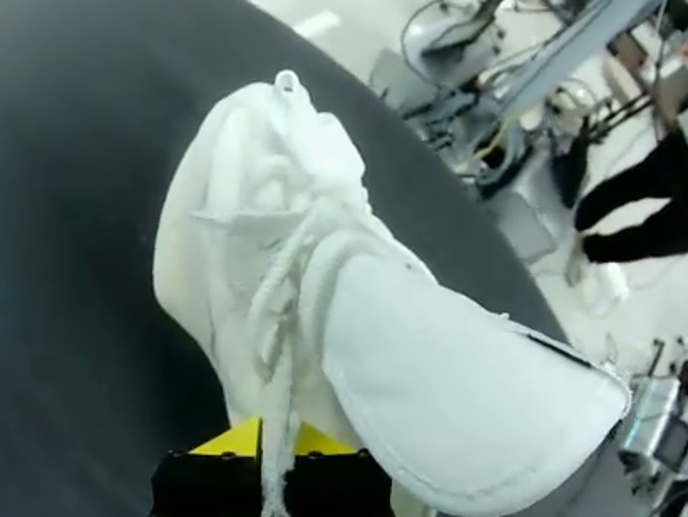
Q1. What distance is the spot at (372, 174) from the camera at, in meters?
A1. Looks like 0.287 m.

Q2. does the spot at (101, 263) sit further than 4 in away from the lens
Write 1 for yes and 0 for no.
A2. 1

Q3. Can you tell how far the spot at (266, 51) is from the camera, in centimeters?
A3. Its depth is about 29.5 cm.

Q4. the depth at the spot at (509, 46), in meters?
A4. That's 1.577 m.

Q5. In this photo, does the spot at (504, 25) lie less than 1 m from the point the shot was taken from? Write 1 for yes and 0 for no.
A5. 0

